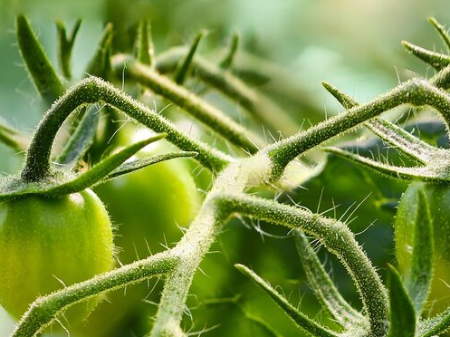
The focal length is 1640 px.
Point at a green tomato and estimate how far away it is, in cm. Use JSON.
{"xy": [142, 227], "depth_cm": 24.8}
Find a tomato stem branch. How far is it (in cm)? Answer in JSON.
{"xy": [120, 103], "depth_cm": 21.5}
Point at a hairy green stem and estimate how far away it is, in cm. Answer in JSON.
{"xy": [188, 265], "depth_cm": 20.9}
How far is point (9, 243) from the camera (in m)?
0.219
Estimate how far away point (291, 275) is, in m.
0.265
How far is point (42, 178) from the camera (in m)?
0.220
